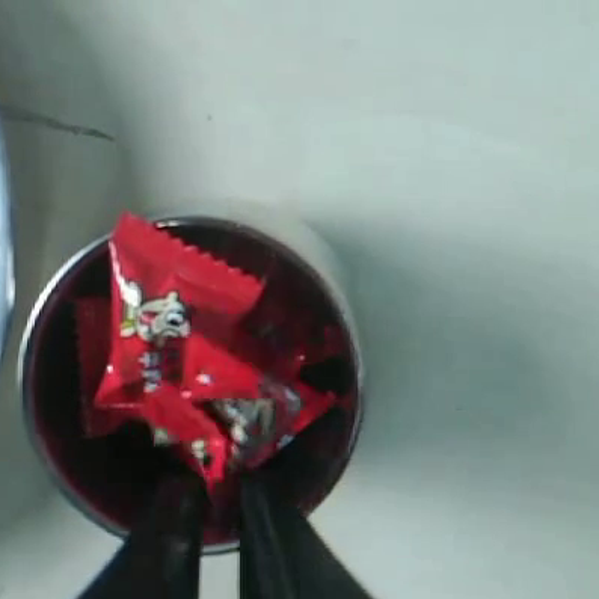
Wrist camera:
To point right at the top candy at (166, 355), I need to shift 0.9 cm to the left and 2.3 cm up.
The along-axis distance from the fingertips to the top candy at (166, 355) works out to 1.7 cm.
